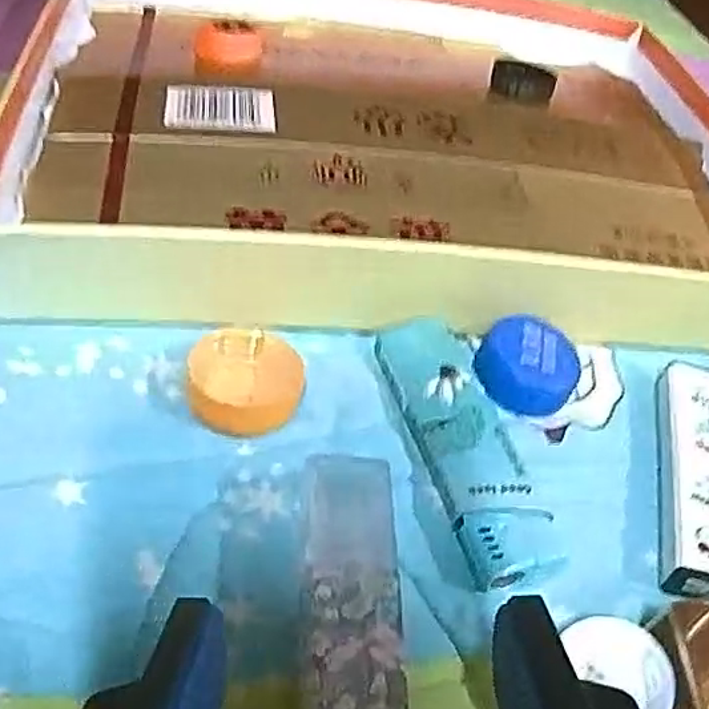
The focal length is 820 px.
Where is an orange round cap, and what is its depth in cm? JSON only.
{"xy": [242, 374], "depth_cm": 20.8}
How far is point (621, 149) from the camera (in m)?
0.339
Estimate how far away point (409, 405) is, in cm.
21.4
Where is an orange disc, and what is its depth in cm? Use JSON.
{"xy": [228, 44], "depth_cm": 32.5}
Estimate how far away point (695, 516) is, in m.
0.202
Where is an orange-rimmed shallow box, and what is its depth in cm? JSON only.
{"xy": [398, 164], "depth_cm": 29.4}
